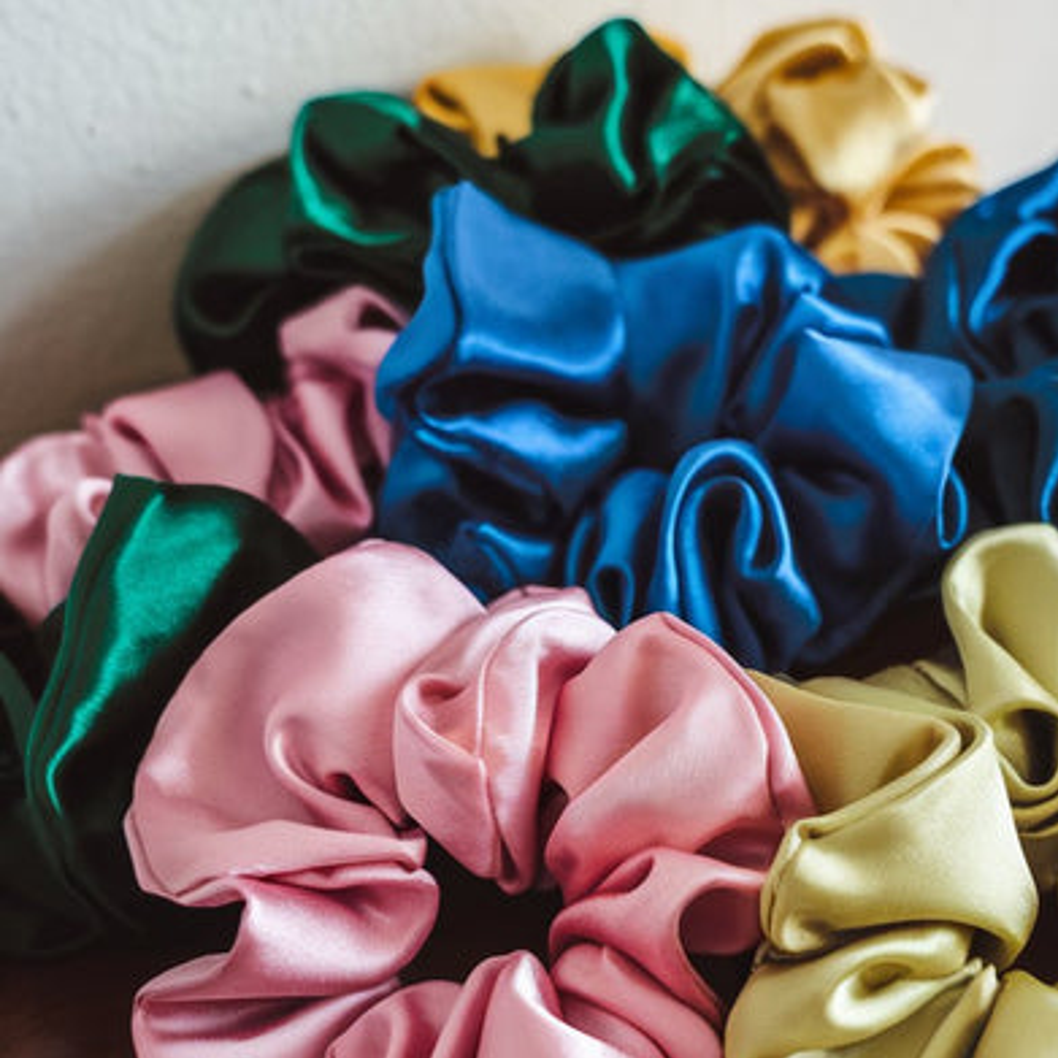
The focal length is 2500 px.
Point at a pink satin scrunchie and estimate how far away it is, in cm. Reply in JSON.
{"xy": [361, 899], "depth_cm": 40.1}
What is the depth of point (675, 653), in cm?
40.2
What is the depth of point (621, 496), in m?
0.443
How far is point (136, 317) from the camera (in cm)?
51.6
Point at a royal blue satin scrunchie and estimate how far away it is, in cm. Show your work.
Position in the image: (667, 431)
Edges: (391, 355), (964, 518)
Apparent size = √((964 − 391)² + (518 − 355)²) = 596 px
Physical size ≈ 10.6 cm
Distance from the camera = focal length × physical size ÷ apparent size = 2500 × 10.6 ÷ 596 = 44.5 cm
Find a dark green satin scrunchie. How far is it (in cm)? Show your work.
Position in the image: (393, 166)
Edges: (182, 269), (740, 123)
Apparent size = √((740 − 182)² + (269 − 123)²) = 577 px
Physical size ≈ 11.1 cm
Distance from the camera = focal length × physical size ÷ apparent size = 2500 × 11.1 ÷ 577 = 48.1 cm
